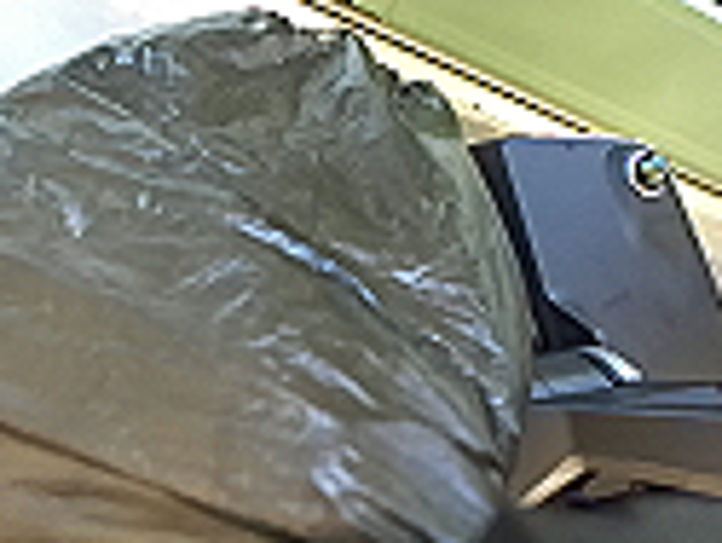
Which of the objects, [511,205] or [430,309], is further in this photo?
[511,205]

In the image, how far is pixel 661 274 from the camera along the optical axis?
601mm

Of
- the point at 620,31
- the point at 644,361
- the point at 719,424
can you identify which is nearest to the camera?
the point at 719,424

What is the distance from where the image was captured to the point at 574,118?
94.0 centimetres

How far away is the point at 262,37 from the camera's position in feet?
0.694

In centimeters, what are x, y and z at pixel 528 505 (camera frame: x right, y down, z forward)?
(9.9, 13.9, 31.4)

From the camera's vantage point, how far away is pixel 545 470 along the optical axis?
292 millimetres

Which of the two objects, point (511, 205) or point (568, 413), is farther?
point (511, 205)

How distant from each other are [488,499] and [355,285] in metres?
0.065

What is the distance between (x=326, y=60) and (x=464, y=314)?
119 mm

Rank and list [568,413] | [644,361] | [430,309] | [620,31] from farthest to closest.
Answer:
[620,31] > [644,361] > [568,413] > [430,309]

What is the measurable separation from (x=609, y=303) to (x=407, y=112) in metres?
0.440

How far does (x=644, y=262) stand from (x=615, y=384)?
0.242 meters

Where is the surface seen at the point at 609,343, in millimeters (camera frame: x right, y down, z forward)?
(255, 74, 549)

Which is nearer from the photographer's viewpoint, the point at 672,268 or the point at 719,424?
the point at 719,424

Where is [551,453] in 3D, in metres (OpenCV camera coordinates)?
(0.103, 0.098, 0.287)

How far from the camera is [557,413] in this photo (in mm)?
285

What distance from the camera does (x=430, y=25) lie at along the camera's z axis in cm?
81.3

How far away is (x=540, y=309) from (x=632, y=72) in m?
0.518

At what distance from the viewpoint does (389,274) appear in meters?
0.155

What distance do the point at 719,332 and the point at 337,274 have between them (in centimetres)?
61.1

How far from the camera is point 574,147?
2.019ft

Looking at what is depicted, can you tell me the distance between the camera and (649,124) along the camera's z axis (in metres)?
0.928
